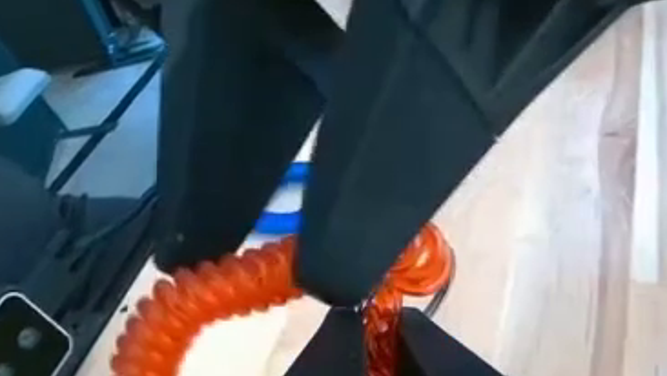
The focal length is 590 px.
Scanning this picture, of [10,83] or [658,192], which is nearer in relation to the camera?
[658,192]

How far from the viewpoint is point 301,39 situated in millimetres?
135

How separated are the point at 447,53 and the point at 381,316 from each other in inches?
1.68

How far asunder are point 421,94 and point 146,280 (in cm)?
24.8

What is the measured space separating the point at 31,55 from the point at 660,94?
9.044ft

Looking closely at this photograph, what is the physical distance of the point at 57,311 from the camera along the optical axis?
269 mm

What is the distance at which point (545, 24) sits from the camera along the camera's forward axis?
0.326 ft

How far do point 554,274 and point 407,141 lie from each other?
17.1 cm

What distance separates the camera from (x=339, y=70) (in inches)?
3.25

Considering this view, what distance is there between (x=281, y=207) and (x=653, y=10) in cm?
22.9

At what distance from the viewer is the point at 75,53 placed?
2596mm

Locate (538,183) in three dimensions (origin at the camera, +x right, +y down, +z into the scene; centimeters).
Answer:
(9.2, -0.2, 26.6)

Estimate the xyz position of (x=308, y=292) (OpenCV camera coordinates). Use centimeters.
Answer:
(-0.3, 1.4, 7.8)

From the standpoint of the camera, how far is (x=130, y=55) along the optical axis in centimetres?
256.6

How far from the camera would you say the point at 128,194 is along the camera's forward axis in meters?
1.81

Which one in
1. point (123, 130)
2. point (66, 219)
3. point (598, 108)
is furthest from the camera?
point (123, 130)

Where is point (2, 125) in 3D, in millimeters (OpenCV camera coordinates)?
(-424, -80, 758)

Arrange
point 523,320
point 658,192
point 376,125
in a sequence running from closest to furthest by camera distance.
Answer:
1. point 376,125
2. point 523,320
3. point 658,192

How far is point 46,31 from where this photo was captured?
99.03 inches

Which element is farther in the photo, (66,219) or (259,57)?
(66,219)

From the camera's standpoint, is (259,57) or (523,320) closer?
(259,57)

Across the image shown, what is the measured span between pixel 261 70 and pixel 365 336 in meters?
0.06

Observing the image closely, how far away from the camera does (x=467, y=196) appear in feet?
0.90
